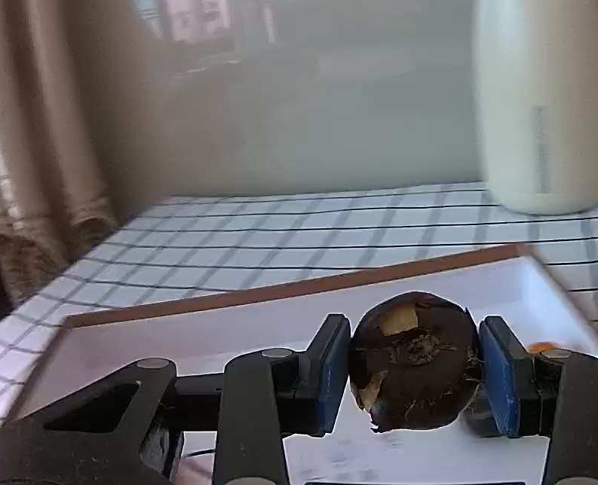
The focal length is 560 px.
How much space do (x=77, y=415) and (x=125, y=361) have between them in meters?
0.328

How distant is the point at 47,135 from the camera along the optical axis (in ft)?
2.325

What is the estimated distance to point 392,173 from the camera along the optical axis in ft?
2.109

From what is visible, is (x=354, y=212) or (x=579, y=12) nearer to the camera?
(x=579, y=12)

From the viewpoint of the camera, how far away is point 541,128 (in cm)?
44.3

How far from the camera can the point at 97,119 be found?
0.784 meters

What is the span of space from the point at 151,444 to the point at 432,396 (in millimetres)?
73

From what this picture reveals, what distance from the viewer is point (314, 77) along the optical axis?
630mm

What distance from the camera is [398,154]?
630mm

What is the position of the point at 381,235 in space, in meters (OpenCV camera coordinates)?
(0.078, -0.007, 0.525)

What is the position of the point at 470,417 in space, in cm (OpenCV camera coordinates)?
(8.4, 9.1, 26.9)

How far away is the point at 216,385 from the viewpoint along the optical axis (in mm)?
102

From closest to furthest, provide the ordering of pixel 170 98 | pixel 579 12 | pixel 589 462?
pixel 589 462, pixel 579 12, pixel 170 98

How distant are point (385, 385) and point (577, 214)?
1.351 ft

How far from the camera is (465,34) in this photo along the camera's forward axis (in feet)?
1.788

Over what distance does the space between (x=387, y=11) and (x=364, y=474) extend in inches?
18.83

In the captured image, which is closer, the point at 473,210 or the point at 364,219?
the point at 473,210

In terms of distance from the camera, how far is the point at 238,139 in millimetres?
703

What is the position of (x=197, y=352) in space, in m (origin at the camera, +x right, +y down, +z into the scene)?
(-0.073, 0.077, 0.390)

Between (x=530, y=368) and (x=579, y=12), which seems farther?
(x=579, y=12)

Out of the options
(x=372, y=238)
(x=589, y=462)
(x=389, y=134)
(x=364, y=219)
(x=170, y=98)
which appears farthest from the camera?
(x=170, y=98)

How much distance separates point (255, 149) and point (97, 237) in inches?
10.50

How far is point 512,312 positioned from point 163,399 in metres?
0.313
